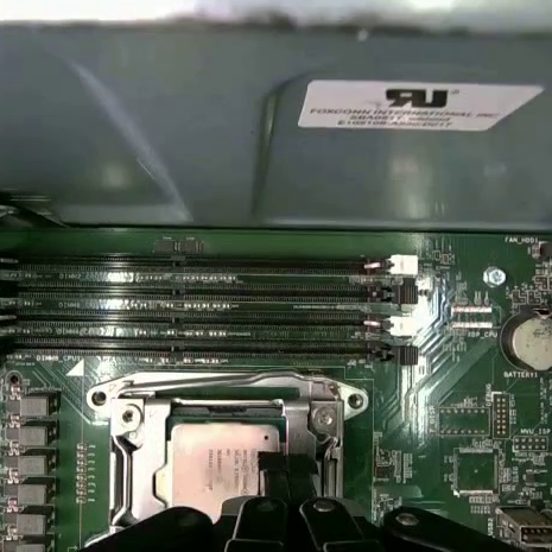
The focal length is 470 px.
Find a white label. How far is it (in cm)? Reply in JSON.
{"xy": [336, 103], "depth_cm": 6.5}
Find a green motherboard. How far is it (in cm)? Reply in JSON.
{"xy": [468, 335], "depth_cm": 17.5}
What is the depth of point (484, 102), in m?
0.064
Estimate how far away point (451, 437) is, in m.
0.173
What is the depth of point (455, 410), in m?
0.174
